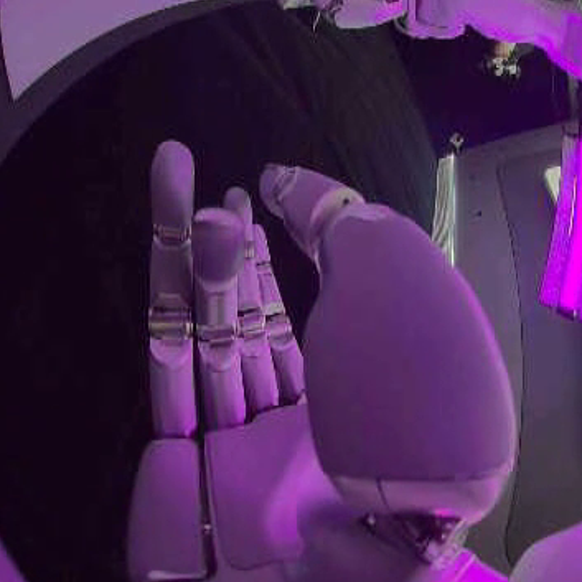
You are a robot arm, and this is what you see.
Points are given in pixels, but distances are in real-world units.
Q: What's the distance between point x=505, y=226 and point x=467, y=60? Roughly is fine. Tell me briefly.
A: As the crow flies, point x=505, y=226 to point x=467, y=60 is 1.5 m.
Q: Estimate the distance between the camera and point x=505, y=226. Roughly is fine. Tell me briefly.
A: Point x=505, y=226 appears at a camera distance of 1.3 m.
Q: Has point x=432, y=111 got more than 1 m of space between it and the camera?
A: Yes.
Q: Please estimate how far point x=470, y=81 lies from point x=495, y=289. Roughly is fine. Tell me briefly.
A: The distance from point x=470, y=81 to point x=495, y=289 is 1.8 m.
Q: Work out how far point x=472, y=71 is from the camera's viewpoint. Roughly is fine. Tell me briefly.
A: The z-distance from the camera to point x=472, y=71 is 1.3 m.
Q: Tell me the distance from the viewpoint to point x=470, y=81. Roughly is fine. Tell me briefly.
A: Point x=470, y=81 appears at a camera distance of 1.4 m.
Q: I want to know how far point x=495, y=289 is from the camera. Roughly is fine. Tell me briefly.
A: The distance between the lens and point x=495, y=289 is 1.2 m.
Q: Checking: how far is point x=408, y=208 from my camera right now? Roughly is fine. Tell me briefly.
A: In camera coordinates, point x=408, y=208 has a depth of 1.4 m.
